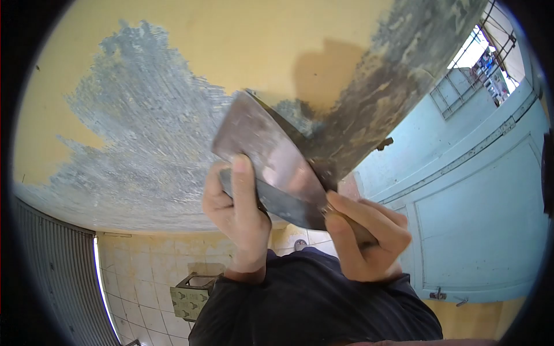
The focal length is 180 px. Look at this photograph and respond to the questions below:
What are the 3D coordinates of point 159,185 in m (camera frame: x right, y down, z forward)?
(-0.223, 0.022, 0.261)

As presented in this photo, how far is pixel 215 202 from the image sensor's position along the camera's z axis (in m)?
0.17

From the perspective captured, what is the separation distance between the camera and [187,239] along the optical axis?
4.273 ft

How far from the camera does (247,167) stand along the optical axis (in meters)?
0.16

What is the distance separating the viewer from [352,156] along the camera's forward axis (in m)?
0.28

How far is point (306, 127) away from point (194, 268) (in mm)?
1599

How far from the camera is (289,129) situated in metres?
0.18

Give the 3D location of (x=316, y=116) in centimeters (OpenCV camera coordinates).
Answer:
(3.2, -5.7, 16.9)

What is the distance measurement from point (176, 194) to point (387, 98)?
1.266 feet

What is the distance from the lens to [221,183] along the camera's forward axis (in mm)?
174

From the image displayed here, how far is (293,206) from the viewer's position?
18.3 cm

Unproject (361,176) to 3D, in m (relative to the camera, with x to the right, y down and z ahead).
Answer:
(0.849, 0.036, 1.824)

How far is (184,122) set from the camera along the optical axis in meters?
0.14

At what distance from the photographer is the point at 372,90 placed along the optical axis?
139mm

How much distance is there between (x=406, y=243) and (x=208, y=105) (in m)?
0.22

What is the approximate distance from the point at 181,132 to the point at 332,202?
161 mm
